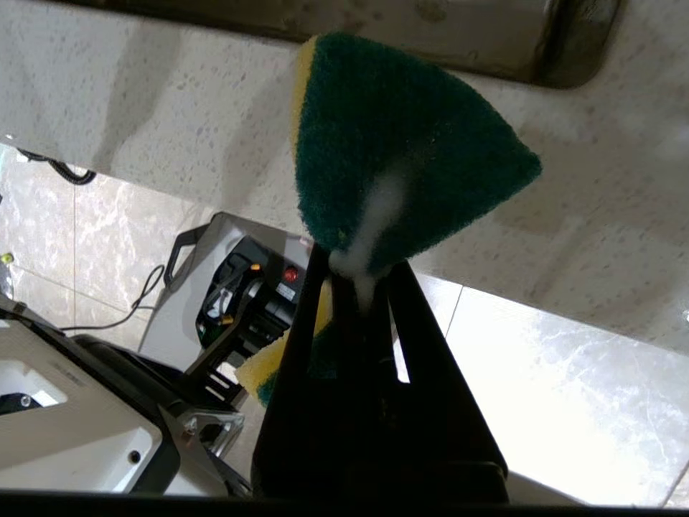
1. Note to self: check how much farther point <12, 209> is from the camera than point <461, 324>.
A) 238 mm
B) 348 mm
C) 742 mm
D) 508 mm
B) 348 mm
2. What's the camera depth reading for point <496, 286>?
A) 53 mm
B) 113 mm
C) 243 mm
C) 243 mm
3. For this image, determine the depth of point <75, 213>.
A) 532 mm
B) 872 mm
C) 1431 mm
C) 1431 mm
